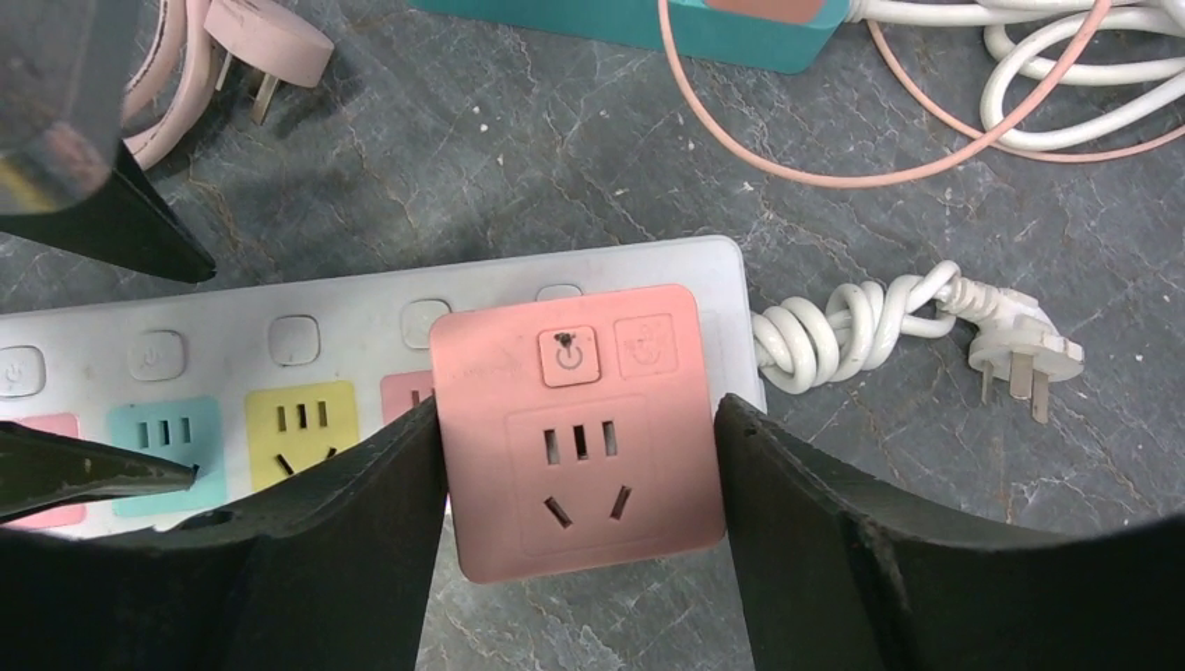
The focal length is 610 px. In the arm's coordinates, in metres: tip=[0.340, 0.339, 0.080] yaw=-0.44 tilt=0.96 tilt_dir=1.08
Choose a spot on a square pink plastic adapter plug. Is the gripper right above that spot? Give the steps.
Square pink plastic adapter plug: at (579, 482)
Where the gripper would land: (583, 405)
Error right in the picture ~ -0.001 m
Error up in the picture ~ -0.016 m
Picture right, in the arm's axes = (cos(yaw), sin(yaw)) = (cos(-0.44), sin(-0.44)) = (0.905, -0.426)
Picture up, in the arm's axes = (-sin(yaw), cos(yaw)) = (0.426, 0.905)
Move = error right * picture right + error up * picture up = -0.001 * (0.905, -0.426) + (-0.016) * (0.426, 0.905) = (-0.008, -0.014) m
Target = tip + move = (0.340, 0.339) + (-0.008, -0.014) = (0.332, 0.325) m
Distance to move = sqrt((-0.008)**2 + (-0.014)**2) = 0.016 m
Lined up (within 0.02 m)? 0.016 < 0.02, so yes
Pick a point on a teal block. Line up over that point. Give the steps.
Teal block: at (741, 31)
Where the gripper would land: (583, 405)
Error right in the picture ~ 0.059 m
Error up in the picture ~ 0.126 m
Picture right, in the arm's axes = (cos(yaw), sin(yaw)) = (cos(-0.44), sin(-0.44)) = (0.905, -0.426)
Picture up, in the arm's axes = (-sin(yaw), cos(yaw)) = (0.426, 0.905)
Move = error right * picture right + error up * picture up = 0.059 * (0.905, -0.426) + 0.126 * (0.426, 0.905) = (0.107, 0.089) m
Target = tip + move = (0.340, 0.339) + (0.107, 0.089) = (0.447, 0.428) m
Distance to move = sqrt(0.107**2 + 0.089**2) = 0.139 m
Lined up before moving (within 0.02 m)? 0.139 >= 0.02, so no
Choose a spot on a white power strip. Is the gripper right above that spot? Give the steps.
White power strip: at (208, 336)
Where the gripper would land: (583, 405)
Error right in the picture ~ -0.113 m
Error up in the picture ~ 0.020 m
Picture right, in the arm's axes = (cos(yaw), sin(yaw)) = (cos(-0.44), sin(-0.44)) = (0.905, -0.426)
Picture up, in the arm's axes = (-sin(yaw), cos(yaw)) = (0.426, 0.905)
Move = error right * picture right + error up * picture up = -0.113 * (0.905, -0.426) + 0.020 * (0.426, 0.905) = (-0.094, 0.066) m
Target = tip + move = (0.340, 0.339) + (-0.094, 0.066) = (0.246, 0.405) m
Distance to move = sqrt((-0.094)**2 + 0.066**2) = 0.115 m
Lined up (within 0.02 m)? 0.115 >= 0.02, so no
